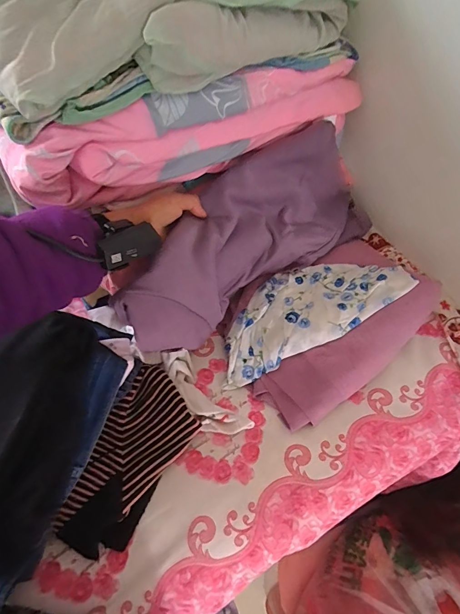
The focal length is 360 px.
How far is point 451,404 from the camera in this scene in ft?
1.667

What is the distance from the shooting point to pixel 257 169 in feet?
1.743

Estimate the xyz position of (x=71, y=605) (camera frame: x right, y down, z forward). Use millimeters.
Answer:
(-181, 340, 406)

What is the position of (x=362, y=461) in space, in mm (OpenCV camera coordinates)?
(175, 204, 469)

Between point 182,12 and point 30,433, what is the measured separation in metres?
0.481

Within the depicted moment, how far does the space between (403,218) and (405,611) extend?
625 mm

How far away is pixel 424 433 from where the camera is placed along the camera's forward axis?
1.613ft

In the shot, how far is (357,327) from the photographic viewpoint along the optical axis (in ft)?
1.759

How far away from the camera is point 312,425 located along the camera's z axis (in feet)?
1.615

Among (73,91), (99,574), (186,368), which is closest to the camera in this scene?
(73,91)

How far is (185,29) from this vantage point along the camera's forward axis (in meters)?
0.379

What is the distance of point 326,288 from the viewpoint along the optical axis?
584 mm

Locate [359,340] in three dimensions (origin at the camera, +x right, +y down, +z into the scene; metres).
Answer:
(0.192, 0.050, 0.526)

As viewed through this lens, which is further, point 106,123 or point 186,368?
point 186,368

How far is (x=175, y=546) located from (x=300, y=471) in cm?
17.6

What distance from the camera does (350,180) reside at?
659 mm

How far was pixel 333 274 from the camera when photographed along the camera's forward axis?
0.595 meters

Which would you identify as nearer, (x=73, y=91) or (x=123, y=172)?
(x=73, y=91)

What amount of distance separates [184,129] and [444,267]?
0.528 meters

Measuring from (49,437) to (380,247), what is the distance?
24.25 inches

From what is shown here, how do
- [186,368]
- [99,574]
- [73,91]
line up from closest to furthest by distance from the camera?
[73,91], [99,574], [186,368]

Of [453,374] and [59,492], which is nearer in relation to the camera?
[59,492]

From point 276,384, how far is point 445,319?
11.99 inches
